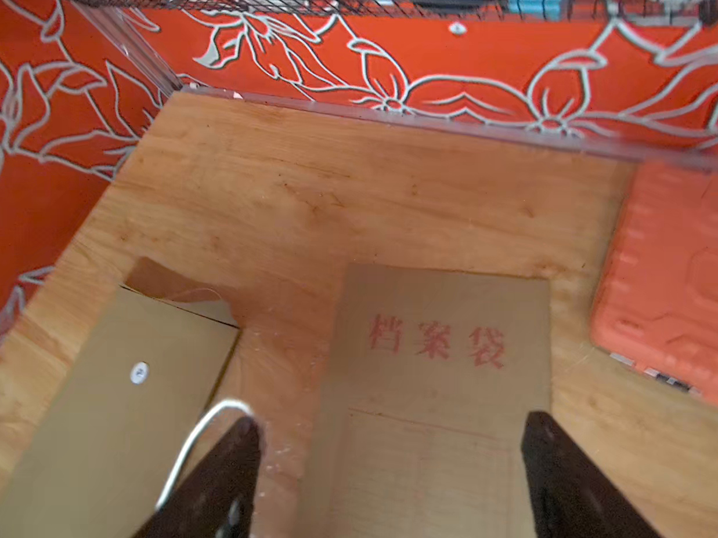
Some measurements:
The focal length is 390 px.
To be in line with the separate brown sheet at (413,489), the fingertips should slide 1.9 cm to the right.
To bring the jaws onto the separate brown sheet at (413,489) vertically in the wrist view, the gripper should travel 30.5 cm down.
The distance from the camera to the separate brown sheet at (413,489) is 37.9 cm.
